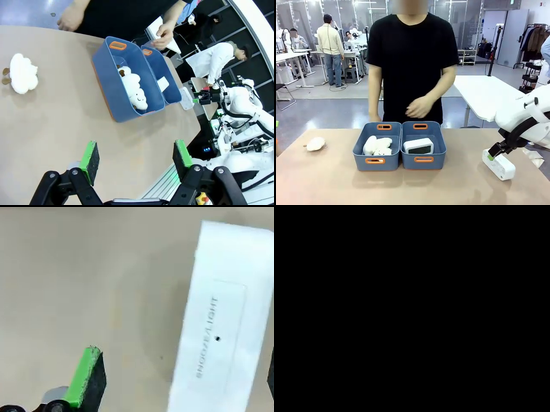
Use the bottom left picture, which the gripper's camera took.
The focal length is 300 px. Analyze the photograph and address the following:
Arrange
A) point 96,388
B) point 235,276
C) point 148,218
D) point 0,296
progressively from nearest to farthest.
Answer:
point 96,388
point 235,276
point 148,218
point 0,296

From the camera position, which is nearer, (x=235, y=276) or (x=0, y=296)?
(x=235, y=276)

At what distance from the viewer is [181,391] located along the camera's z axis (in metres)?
0.162

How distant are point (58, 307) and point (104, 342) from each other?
48 mm

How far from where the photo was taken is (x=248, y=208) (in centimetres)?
21.0

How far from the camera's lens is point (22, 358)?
0.837 feet

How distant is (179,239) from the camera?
22.2 cm

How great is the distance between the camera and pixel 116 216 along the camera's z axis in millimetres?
228

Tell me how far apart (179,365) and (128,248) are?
0.109 m

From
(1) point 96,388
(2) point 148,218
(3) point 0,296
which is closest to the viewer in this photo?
(1) point 96,388

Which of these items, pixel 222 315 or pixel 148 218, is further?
pixel 148 218

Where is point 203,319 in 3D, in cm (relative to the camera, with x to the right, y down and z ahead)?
(3.5, 0.6, 15.5)

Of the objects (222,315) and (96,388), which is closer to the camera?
(96,388)

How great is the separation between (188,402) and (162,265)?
0.357 feet

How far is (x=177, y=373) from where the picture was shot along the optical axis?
16.1 cm

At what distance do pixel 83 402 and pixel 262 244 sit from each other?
0.118 meters

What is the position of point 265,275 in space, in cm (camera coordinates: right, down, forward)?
(6.8, -1.8, 14.8)

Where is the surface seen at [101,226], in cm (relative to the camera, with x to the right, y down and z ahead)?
(-2.9, -6.6, 23.1)

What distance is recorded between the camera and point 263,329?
153 millimetres

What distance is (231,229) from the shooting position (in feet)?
0.496

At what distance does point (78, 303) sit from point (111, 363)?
0.056 m

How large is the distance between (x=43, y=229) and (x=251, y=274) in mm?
175

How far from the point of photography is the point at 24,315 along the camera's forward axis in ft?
0.822
